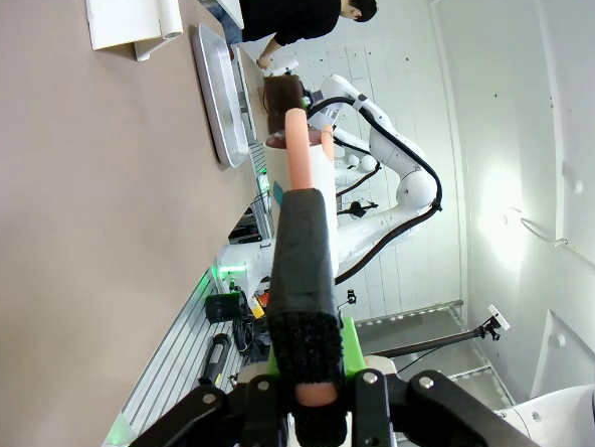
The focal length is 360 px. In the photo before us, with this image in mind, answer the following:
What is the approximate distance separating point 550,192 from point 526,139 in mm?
487

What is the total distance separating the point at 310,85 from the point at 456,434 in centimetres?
425.0

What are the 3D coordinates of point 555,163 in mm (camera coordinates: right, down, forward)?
(1823, -457, 2107)

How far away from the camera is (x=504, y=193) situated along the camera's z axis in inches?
118.24

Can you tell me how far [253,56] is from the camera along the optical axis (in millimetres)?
3931

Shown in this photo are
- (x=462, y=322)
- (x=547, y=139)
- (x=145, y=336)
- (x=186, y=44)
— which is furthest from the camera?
(x=462, y=322)

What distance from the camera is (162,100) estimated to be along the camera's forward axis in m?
0.54

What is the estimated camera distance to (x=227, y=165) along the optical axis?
2.746ft

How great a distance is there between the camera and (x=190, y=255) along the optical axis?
21.98 inches

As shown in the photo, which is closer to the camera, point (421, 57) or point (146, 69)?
point (146, 69)

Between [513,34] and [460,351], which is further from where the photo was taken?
[460,351]

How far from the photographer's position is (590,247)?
1.85m

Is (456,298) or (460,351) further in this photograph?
(456,298)

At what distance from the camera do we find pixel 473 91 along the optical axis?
3162 millimetres

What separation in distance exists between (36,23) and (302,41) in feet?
13.40

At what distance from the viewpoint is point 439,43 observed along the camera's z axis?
362.8 cm

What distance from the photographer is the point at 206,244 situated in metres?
0.64

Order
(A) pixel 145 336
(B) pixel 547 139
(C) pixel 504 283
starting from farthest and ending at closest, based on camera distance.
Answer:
(C) pixel 504 283 → (B) pixel 547 139 → (A) pixel 145 336

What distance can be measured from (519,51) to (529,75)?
21.4 cm

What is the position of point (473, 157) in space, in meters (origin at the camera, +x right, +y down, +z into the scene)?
(1.873, -0.726, 3.525)

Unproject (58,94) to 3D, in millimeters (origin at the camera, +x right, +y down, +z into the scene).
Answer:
(-225, -125, 277)

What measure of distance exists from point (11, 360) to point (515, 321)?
12.357 feet

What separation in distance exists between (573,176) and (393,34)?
267.8 cm
